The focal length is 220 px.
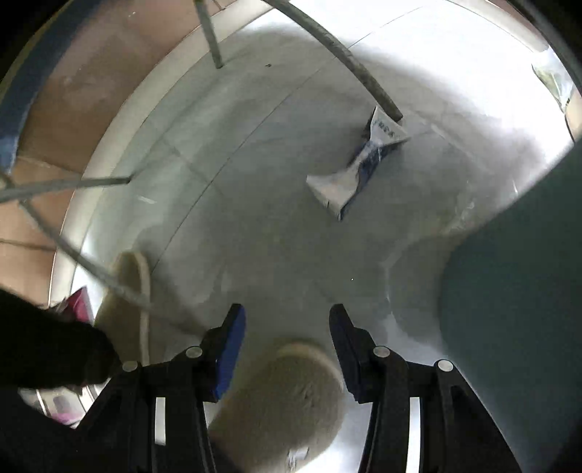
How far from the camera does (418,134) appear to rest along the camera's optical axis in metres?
0.217

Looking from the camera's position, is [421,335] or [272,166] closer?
[421,335]

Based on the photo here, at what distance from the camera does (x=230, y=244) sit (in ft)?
0.931

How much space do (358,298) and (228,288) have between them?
158 mm

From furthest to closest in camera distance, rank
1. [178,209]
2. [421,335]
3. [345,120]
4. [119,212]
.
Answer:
[119,212] > [178,209] > [345,120] > [421,335]

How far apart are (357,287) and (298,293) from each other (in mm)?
64

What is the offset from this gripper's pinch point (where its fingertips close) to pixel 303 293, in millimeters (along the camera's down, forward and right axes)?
(8, 113, 17)

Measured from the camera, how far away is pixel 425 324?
19.3cm

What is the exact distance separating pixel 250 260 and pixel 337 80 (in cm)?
30.0

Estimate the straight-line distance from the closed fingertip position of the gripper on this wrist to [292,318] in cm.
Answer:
11.9

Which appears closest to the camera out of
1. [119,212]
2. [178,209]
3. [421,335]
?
[421,335]

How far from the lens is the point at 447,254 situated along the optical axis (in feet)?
0.624

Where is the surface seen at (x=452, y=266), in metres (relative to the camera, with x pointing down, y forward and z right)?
(0.013, 0.182, 0.168)

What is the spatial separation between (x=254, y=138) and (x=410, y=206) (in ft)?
0.764

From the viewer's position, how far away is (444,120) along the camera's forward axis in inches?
8.05

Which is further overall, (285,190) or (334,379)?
(285,190)

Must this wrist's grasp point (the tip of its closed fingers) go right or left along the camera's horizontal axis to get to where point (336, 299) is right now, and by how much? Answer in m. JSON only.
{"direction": "right", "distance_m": 0.050}

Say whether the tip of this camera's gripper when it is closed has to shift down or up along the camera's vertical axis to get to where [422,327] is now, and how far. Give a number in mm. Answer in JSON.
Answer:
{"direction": "down", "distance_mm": 41}

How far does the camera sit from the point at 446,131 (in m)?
0.204

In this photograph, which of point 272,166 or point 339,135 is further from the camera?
point 272,166

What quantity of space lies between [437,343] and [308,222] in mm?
196

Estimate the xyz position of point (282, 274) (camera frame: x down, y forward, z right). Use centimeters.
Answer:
(2.5, 25.3, -0.6)

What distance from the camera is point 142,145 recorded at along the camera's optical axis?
0.430m

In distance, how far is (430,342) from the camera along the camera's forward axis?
0.186 m

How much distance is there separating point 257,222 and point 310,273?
0.092 m

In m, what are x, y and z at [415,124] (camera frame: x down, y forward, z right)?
(-0.166, 0.219, 0.166)

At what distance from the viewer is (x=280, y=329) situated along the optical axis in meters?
0.245
